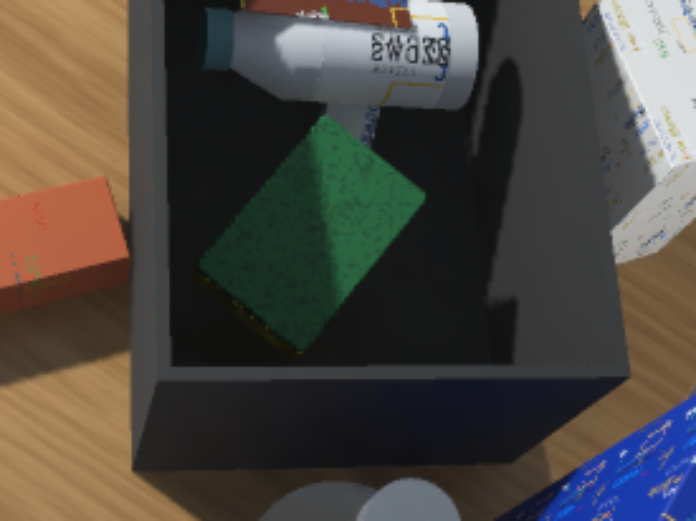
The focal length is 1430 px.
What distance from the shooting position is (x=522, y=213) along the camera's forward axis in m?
0.729

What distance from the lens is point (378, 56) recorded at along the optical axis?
696 millimetres

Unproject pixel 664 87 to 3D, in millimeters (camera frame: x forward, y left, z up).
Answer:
(675, -150, 82)

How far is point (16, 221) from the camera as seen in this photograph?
2.343 feet

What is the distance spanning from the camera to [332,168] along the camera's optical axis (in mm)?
688

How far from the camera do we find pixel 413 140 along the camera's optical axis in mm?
815

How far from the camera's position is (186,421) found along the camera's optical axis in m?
0.629

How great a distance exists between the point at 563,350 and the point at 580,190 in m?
0.077

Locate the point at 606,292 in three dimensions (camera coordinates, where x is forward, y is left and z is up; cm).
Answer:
(62.0, -11.2, -1.4)

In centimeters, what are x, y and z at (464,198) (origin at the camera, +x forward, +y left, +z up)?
(80.9, -6.6, 3.5)

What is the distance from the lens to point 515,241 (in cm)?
74.1

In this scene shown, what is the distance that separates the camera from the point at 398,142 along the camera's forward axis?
0.813 meters

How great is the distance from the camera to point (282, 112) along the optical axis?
2.641 feet
